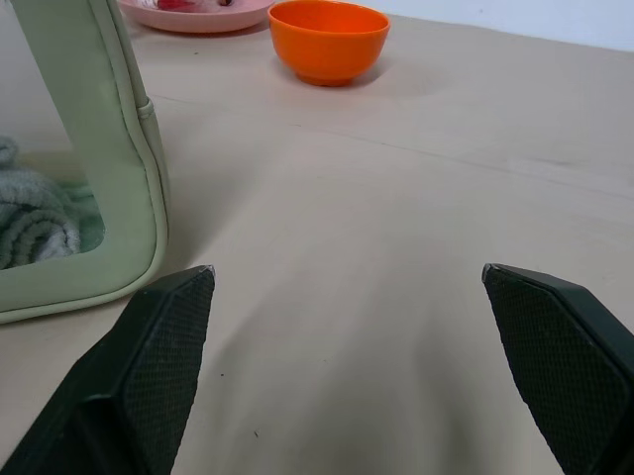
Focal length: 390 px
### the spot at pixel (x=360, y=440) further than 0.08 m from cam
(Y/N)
Y.

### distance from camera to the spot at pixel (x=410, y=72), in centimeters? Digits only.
41.2

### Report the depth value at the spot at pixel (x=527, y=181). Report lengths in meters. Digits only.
0.269

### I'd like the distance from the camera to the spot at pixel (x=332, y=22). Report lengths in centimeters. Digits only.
38.6

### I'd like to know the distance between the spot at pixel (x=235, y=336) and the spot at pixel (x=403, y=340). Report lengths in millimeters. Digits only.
70

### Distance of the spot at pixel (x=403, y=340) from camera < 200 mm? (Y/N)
Y.

